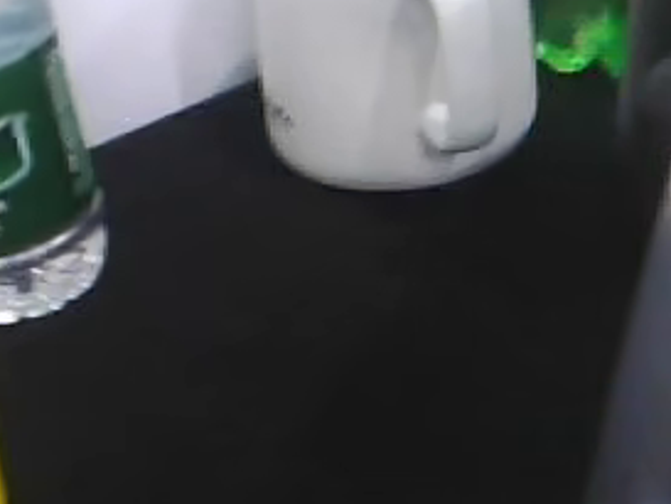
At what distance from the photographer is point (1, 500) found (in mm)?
264

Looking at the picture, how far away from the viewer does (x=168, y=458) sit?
28.3 centimetres

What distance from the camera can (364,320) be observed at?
0.326 metres

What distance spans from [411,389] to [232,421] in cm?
4.4

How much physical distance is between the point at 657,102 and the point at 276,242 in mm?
118

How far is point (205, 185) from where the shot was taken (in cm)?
40.7

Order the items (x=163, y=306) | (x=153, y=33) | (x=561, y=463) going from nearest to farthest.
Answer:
(x=561, y=463)
(x=163, y=306)
(x=153, y=33)

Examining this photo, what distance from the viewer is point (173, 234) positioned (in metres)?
0.379

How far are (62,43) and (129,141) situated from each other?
4.5cm

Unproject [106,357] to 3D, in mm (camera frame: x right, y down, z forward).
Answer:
(-62, 29, 323)

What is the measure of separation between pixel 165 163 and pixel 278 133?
0.146ft

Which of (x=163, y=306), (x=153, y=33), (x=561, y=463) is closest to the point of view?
(x=561, y=463)

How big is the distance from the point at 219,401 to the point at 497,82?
0.461 ft

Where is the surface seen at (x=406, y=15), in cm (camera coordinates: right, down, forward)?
(2.0, -6.9, 36.3)

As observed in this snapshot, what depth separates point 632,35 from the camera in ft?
1.031

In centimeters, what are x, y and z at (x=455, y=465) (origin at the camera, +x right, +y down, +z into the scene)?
(2.7, 4.8, 27.2)

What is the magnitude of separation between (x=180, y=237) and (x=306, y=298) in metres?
0.059

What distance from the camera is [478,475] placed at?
0.881 ft

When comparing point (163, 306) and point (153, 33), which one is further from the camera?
point (153, 33)

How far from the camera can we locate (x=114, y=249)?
0.376 m

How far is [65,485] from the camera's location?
0.914ft

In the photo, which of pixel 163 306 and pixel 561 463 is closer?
pixel 561 463
